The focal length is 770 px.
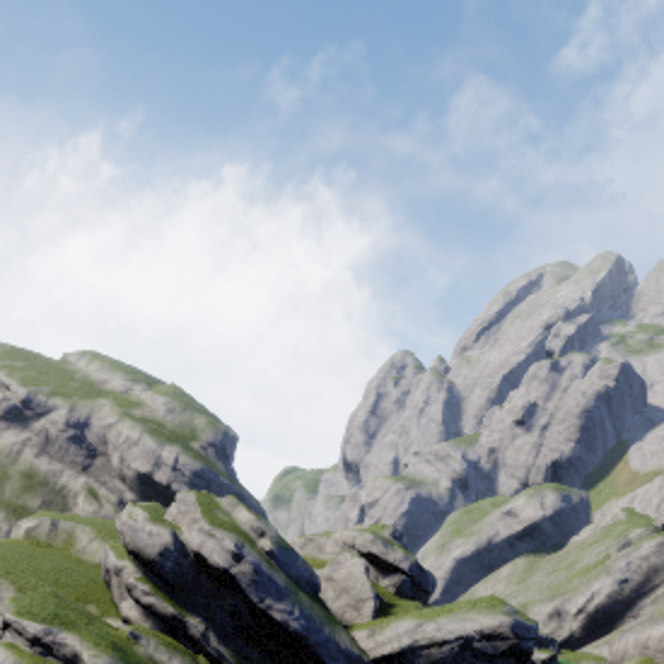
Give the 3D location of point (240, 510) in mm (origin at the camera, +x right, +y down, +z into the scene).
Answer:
(-6335, 12152, 50037)

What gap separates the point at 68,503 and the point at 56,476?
318 centimetres

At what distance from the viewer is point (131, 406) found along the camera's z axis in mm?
77043

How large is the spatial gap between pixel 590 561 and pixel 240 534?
3888 cm

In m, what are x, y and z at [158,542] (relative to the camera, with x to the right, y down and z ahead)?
(-11.09, 13.42, 46.39)

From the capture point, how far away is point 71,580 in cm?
4982

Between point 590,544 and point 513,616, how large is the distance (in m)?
34.7

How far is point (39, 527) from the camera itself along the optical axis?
57229 millimetres

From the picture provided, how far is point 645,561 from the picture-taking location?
230 ft

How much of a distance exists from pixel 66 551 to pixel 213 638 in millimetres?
17145

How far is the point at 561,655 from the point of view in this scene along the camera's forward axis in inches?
2355

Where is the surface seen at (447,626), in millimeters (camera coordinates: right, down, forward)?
(7031, 18974, 48843)

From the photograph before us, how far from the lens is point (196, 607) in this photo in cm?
4634

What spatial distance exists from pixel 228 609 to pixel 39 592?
11.7m

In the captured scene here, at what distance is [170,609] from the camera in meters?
45.4

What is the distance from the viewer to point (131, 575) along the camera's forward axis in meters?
47.0

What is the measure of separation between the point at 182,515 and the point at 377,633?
1496 centimetres

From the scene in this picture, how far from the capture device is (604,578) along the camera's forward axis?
6841cm
